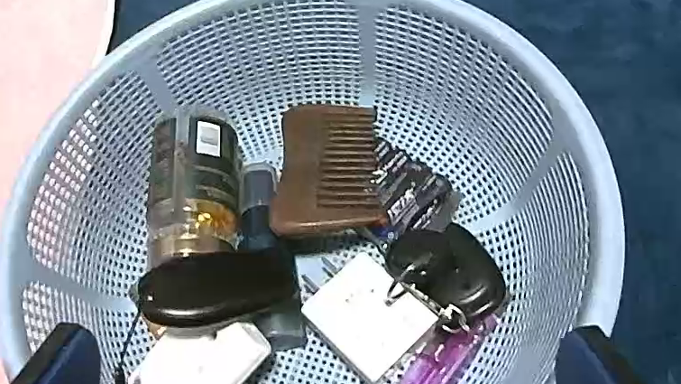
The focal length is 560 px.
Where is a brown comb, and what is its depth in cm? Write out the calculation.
Location: (327, 192)
Opposite edges: (282, 172), (374, 163)
Apparent size = √((374 − 282)² + (172 − 163)²) = 92 px
Physical size ≈ 4.0 cm
Depth = focal length × physical size / apparent size = 560 × 4.0 / 92 = 24.3 cm
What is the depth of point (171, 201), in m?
0.226
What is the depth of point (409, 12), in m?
0.230
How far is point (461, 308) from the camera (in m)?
0.205
